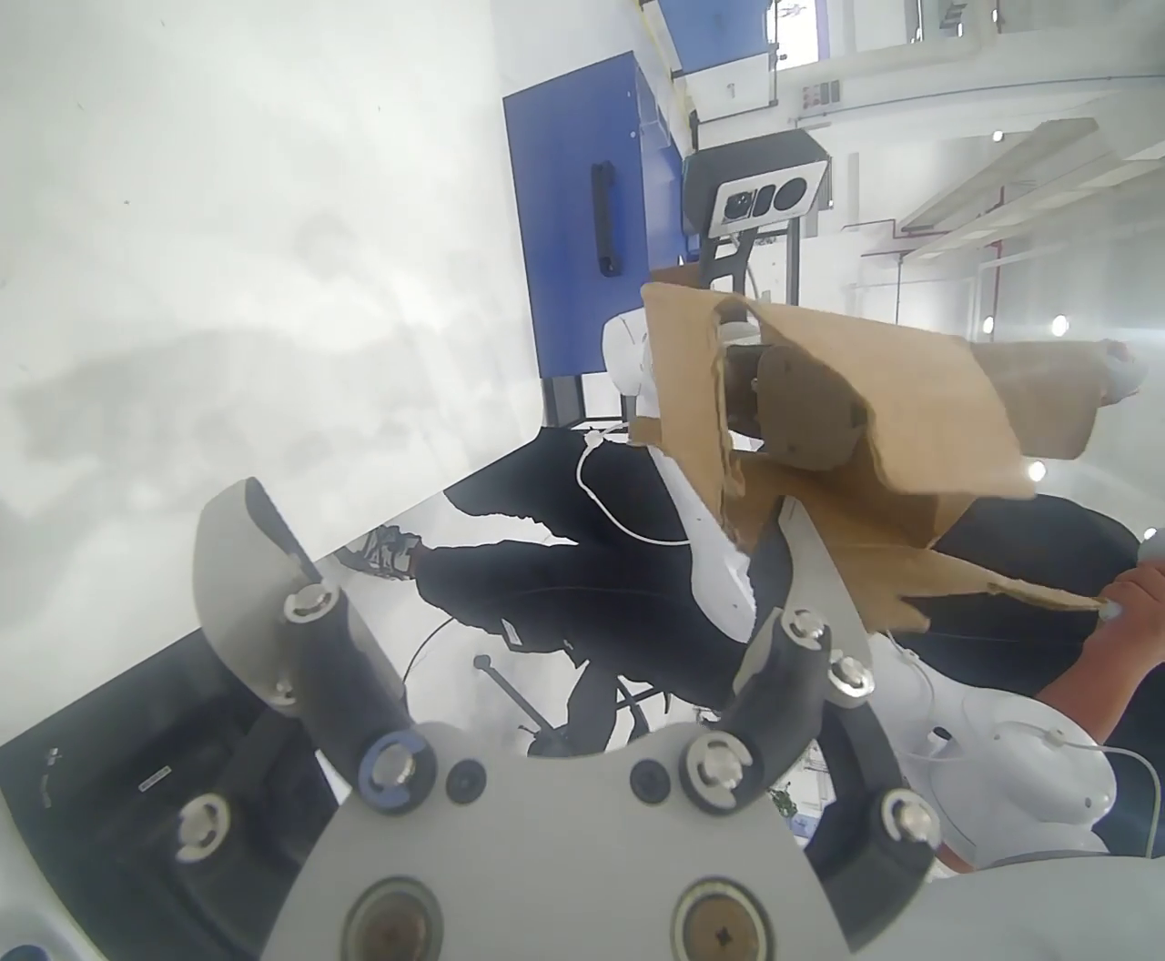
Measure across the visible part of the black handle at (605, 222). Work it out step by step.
True size: about 14.5 cm
Opposite edges: (601, 162), (610, 276)
Size in pixels = sqrt((610 - 601)^2 + (276 - 162)^2) = 114 px
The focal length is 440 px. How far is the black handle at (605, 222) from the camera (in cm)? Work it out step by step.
Depth = focal length * true size / size in pixels = 440 * 14.5 / 114 = 56.0 cm
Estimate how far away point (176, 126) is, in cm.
21.9
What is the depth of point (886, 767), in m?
0.07
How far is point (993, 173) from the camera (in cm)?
492.4
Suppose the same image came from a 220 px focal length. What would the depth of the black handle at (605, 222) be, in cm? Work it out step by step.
Depth = focal length * true size / size in pixels = 220 * 14.5 / 114 = 28.0 cm
